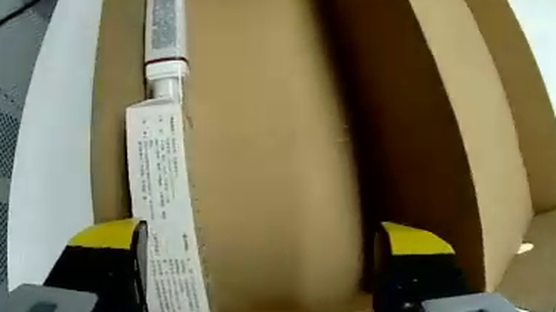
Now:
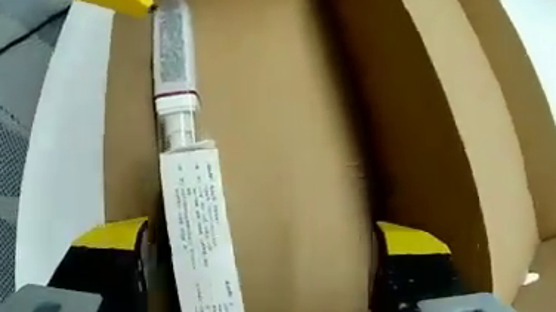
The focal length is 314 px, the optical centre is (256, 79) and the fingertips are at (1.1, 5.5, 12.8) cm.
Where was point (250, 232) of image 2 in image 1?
[236, 200]
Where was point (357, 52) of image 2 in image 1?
[347, 21]
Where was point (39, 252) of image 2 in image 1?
[32, 230]
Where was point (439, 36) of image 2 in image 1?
[431, 7]
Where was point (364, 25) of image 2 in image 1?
out of view
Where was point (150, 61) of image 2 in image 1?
[142, 27]
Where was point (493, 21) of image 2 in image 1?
out of view
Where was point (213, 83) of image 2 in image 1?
[203, 52]
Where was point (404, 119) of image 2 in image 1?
[393, 87]
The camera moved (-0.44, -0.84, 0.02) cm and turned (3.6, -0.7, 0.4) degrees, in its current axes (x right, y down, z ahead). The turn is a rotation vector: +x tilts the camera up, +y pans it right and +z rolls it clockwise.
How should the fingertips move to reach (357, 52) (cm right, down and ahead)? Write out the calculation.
Match in image 1: (347, 21)
Lens distortion: too large to triangulate
Depth ≈ 21.9 cm
Right of the camera ≈ 7.3 cm
Down from the camera ≈ -2.0 cm
Offset = (right, down, depth) - fingertips = (7.3, -2.0, 21.9) - (1.1, 5.5, 12.8) = (6.2, -7.5, 9.1) cm
Is that point where the fingertips would close? no
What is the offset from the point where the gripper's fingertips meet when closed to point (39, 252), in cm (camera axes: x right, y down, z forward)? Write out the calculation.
Match in image 1: (32, 230)
Lens distortion: too large to triangulate
Depth ≈ 16.0 cm
Right of the camera ≈ -15.7 cm
Down from the camera ≈ 12.5 cm
Offset = (right, down, depth) - fingertips = (-15.7, 12.5, 16.0) - (1.1, 5.5, 12.8) = (-16.8, 7.0, 3.2) cm
Is that point where the fingertips would close? no
